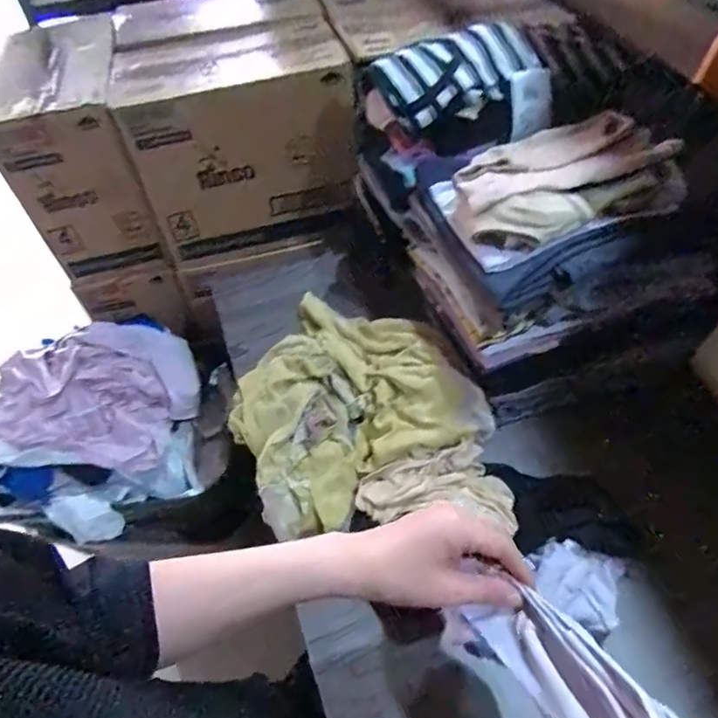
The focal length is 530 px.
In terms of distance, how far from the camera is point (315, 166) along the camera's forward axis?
100.3 centimetres

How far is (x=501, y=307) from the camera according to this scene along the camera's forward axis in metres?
0.609

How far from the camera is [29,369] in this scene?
0.953 metres

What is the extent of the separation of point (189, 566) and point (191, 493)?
0.671m

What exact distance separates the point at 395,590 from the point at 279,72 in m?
0.823

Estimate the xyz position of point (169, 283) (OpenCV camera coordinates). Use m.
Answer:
(-0.403, -0.161, 1.116)

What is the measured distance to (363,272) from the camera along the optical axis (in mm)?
922

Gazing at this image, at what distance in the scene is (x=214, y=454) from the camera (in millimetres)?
1075

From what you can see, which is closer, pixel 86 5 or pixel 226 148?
pixel 226 148

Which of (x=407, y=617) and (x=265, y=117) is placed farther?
(x=265, y=117)

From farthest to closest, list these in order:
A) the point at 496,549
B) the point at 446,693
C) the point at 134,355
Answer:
the point at 134,355
the point at 446,693
the point at 496,549

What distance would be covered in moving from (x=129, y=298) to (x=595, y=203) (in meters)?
0.927

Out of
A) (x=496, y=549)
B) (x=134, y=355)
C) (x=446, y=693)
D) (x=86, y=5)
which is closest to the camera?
(x=496, y=549)

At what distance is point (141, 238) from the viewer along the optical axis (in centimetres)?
102.1

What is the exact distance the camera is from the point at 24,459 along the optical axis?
3.190 ft

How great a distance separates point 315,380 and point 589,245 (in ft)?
1.294

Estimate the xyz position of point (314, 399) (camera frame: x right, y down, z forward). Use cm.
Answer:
(-6.2, 5.7, 74.8)

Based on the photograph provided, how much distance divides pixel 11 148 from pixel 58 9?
22.09 inches

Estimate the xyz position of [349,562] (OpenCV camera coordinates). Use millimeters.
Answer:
(-7, 153, 404)

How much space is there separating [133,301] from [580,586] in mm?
986

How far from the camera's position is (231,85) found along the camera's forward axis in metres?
0.852

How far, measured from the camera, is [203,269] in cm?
110.9
